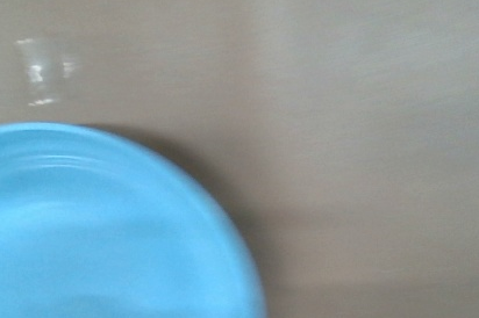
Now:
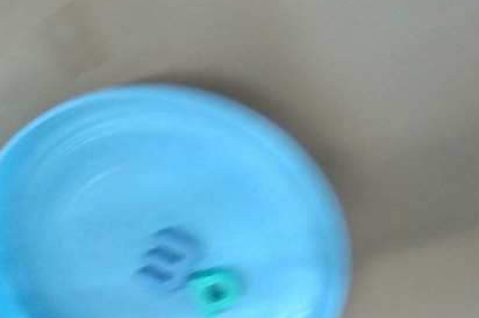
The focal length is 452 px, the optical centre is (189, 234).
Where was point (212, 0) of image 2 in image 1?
[190, 71]
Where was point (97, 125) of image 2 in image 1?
[46, 155]
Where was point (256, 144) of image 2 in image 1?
[198, 217]
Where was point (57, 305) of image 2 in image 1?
out of view
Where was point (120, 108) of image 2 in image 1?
[74, 145]
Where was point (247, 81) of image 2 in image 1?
[205, 155]
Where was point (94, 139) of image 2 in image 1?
[40, 168]
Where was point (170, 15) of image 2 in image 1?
[147, 73]
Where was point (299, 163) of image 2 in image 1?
[234, 246]
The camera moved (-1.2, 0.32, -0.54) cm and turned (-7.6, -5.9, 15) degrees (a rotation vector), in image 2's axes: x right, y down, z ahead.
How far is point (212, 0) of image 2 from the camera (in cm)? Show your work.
Match in image 1: (190, 71)
Lens distortion: small
Without the rotation = (190, 71) rotated by (7.6, 5.9, -15) degrees = (185, -1)
Shift in x = 185 − 212 = -27 px
Pixels from centre = 185 − 189 = -4 px
Depth = (focal length × move right − pixels from centre × move ahead) ÷ shift = (452 × (-1.2) − (-4) × (-0.54)) ÷ (-27) = (-542.4 − 2.16) ÷ (-27) = -544.56 ÷ (-27) = 20.2 cm
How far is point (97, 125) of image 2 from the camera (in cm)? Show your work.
Match in image 1: (46, 155)
Lens distortion: small
Without the rotation = (46, 155) rotated by (7.6, 5.9, -15) degrees = (69, 130)
Shift in x = 69 − 97 = -28 px
Pixels from centre = 69 − 189 = -120 px
Depth = (focal length × move right − pixels from centre × move ahead) ÷ shift = (452 × (-1.2) − (-120) × (-0.54)) ÷ (-28) = (-542.4 − 64.8) ÷ (-28) = -607.2 ÷ (-28) = 21.7 cm
